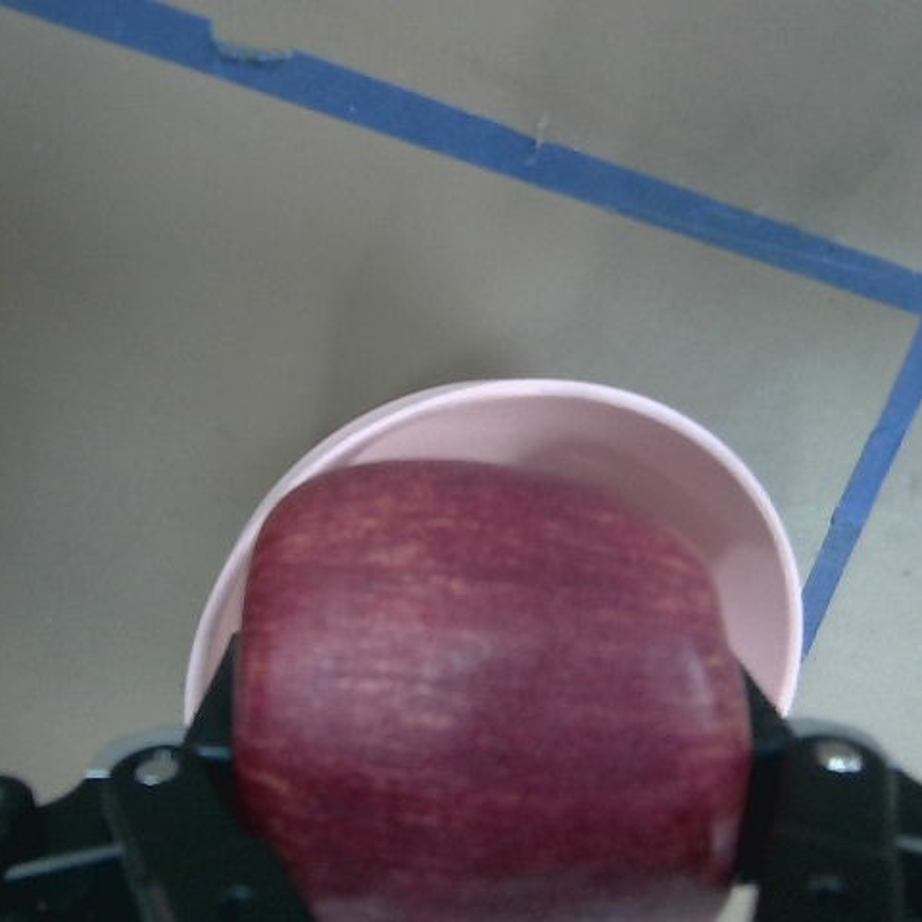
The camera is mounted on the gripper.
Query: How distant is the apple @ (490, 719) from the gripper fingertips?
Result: ~5.3 centimetres
